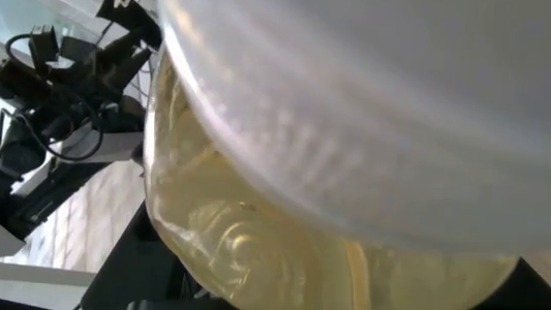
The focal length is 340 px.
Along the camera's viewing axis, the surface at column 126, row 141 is 58 cm out.
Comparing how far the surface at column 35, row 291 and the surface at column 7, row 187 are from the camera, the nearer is the surface at column 7, row 187.
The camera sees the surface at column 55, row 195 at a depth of 57 cm.
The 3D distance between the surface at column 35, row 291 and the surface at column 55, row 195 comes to 155 cm.
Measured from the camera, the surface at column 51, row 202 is 57 cm away.
